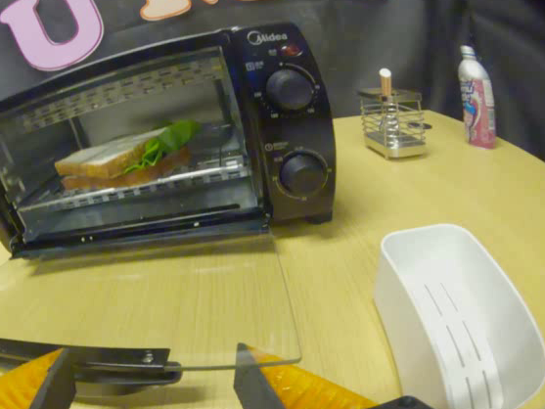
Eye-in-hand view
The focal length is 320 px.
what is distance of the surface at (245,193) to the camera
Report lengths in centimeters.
28.6 centimeters.
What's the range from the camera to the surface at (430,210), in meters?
0.306 meters.
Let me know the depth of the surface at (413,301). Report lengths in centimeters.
13.8 centimeters.
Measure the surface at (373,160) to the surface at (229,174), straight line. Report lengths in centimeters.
25.9 centimeters.
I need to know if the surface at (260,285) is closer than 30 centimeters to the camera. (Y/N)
Y.
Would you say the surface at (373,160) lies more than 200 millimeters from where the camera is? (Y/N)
Y.
